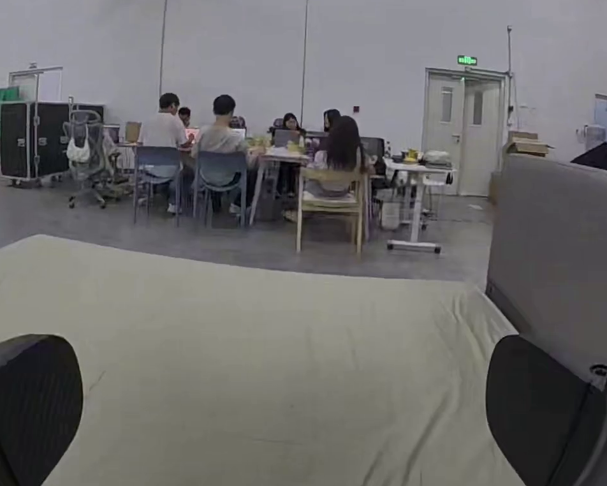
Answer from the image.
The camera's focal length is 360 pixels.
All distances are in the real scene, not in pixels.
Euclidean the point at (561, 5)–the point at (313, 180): 21.1 feet
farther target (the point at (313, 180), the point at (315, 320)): the point at (313, 180)
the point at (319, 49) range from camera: 17.8 feet
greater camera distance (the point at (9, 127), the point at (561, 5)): the point at (561, 5)
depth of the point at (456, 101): 18.6 feet
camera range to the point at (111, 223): 11.2 feet
